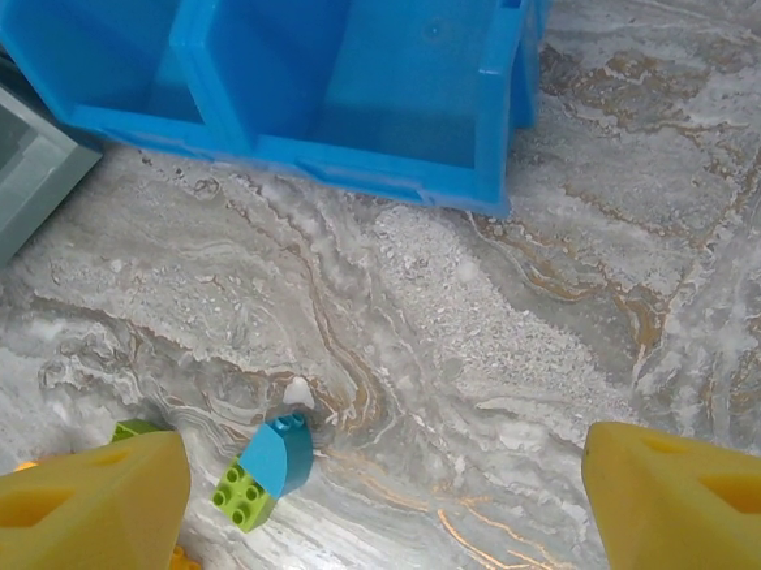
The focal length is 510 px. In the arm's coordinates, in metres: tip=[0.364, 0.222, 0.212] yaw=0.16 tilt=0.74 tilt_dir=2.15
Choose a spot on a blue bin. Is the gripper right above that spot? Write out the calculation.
Blue bin: pixel (352, 160)
Spot straight below the gripper: (512, 397)
Gap right in the image ≈ -0.061 m
Gap up in the image ≈ 0.118 m
Image right, in the arm's axes = (cos(yaw), sin(yaw)) = (cos(0.16), sin(0.16)) = (0.987, 0.159)
Image up, in the arm's axes = (-sin(yaw), cos(yaw)) = (-0.159, 0.987)
Move = gap right × image right + gap up × image up = -0.061 × (0.987, 0.159) + 0.118 × (-0.159, 0.987) = (-0.079, 0.107) m
New position = tip + move = (0.364, 0.222) + (-0.079, 0.107) = (0.285, 0.329) m
Distance to move = √((-0.079)² + 0.107²) = 0.133 m
Lined up (within 0.02 m)? 0.133 ≥ 0.02, so no
